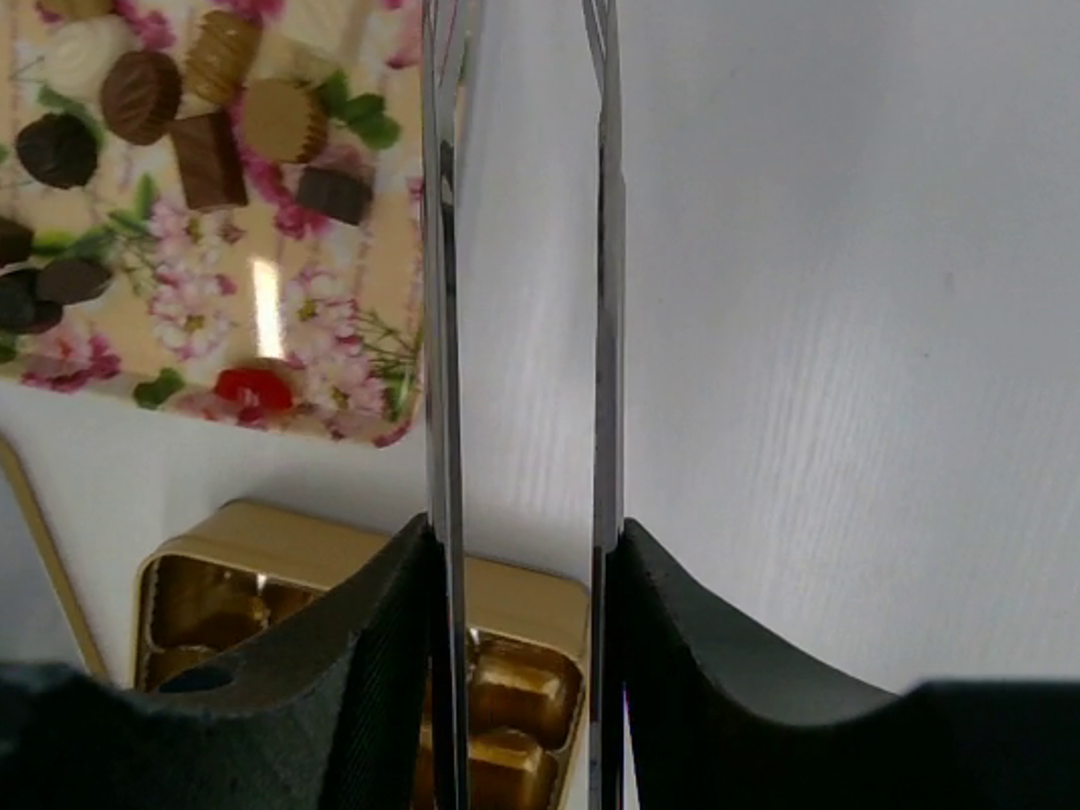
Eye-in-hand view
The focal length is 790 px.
The width of the brown chocolate at <206, 152> is 1 in.
From the lens, the brown chocolate at <206, 152> is about 12 in away.
Going straight from the floral tray at <217, 291> to the brown chocolate at <206, 152> covers 2 in.
